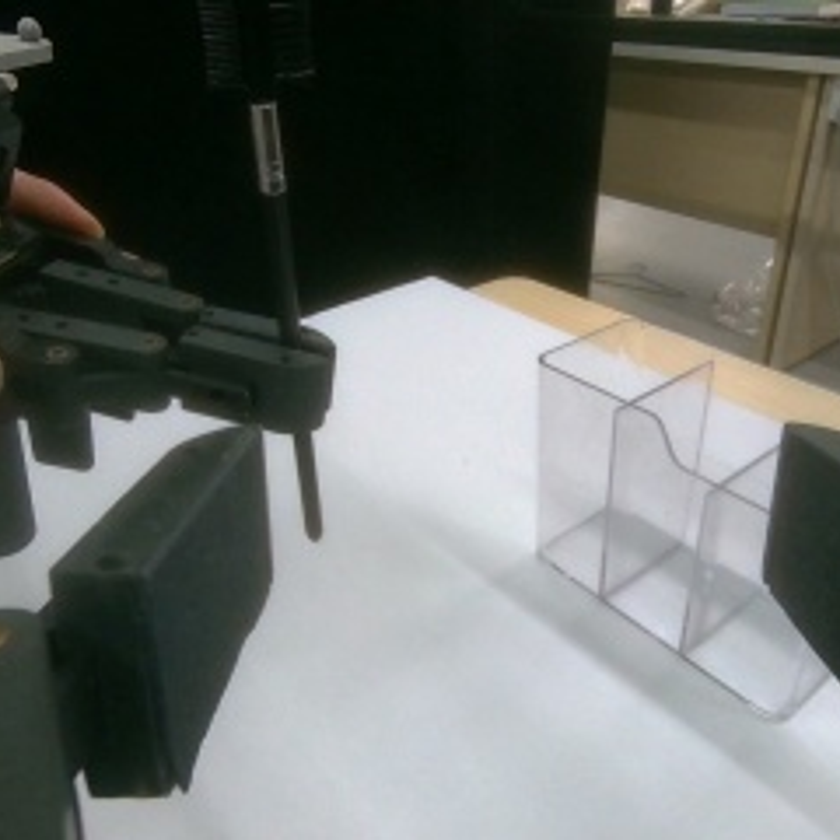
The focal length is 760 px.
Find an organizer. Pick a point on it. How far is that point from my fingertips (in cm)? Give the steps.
Where the fingertips would meet: at (509, 464), depth ≈ 11.2 cm
Organizer: at (659, 425), depth ≈ 26.0 cm
Forward = object depth - fingertip depth = 26.0 - 11.2 = 14.8 cm
Right of the fingertips ≈ 6.3 cm
Down from the fingertips ≈ -0.5 cm
Total distance = sqrt(forward^2 + right^2 + down^2) = sqrt(14.8^2 + 6.3^2 + (-0.5)^2) = 16.1 cm
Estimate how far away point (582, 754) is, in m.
0.263
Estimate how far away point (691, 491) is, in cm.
26.0
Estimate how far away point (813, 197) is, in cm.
157.9
